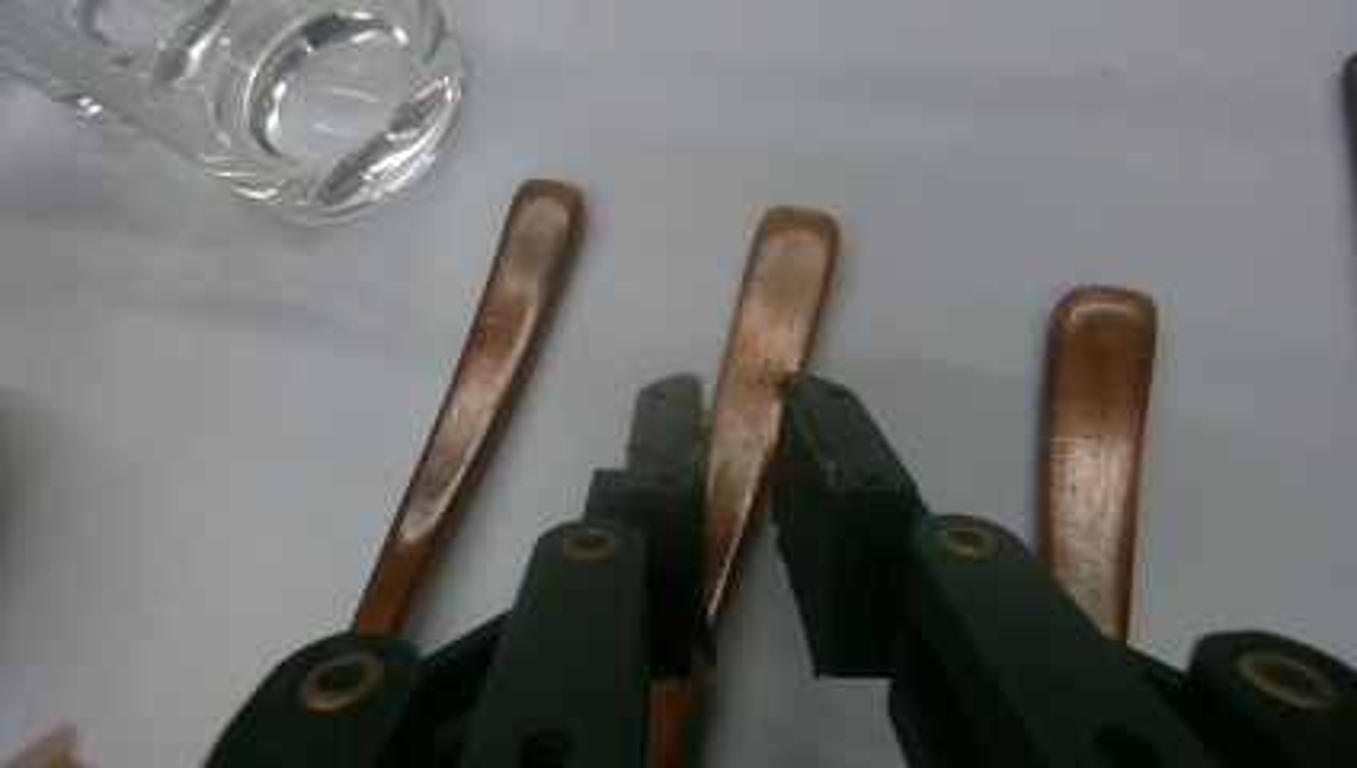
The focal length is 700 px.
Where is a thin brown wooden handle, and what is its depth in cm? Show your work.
Location: (529, 270)
Edges: (446, 402), (503, 424)
Apparent span = √((503 − 446)² + (424 − 402)²) = 61 px
Real span ≈ 1.2 cm
Depth = focal length × real span ÷ apparent span = 700 × 1.2 ÷ 61 = 13.8 cm
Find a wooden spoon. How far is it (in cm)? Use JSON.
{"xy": [795, 251], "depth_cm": 13.3}
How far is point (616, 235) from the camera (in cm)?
14.7
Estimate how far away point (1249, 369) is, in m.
0.116
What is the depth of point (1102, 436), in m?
0.112
